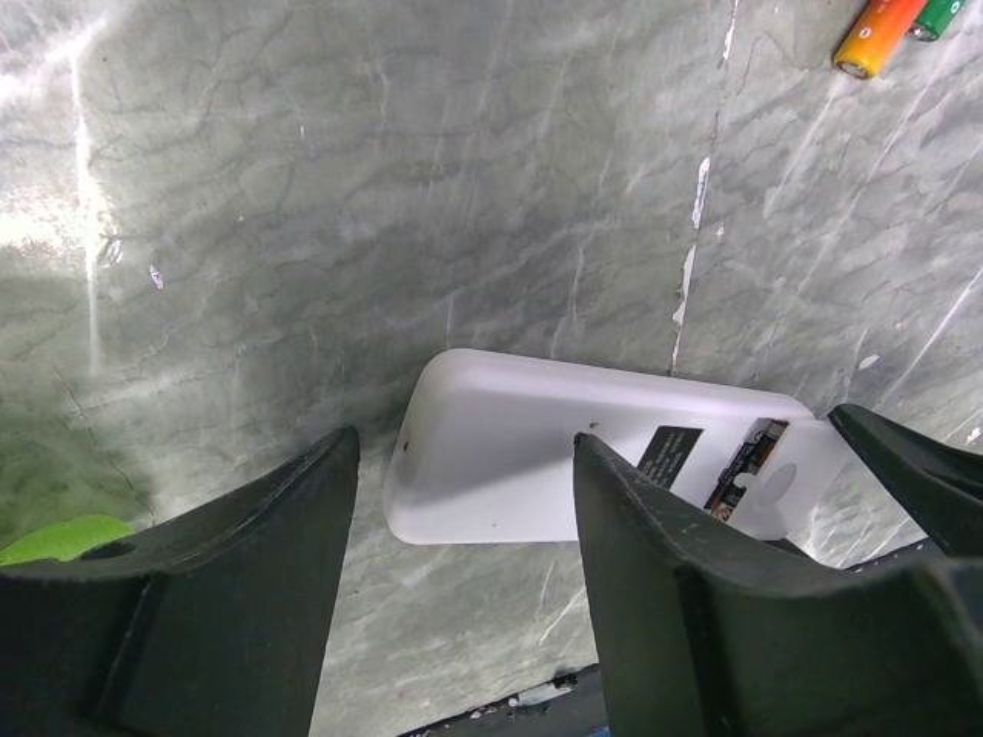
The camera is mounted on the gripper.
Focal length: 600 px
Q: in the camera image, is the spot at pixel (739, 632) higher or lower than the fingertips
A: lower
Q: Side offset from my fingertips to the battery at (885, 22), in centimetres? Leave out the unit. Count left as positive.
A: -9.3
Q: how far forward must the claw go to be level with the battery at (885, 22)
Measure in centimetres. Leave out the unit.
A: 6.3
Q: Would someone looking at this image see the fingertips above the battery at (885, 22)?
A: no
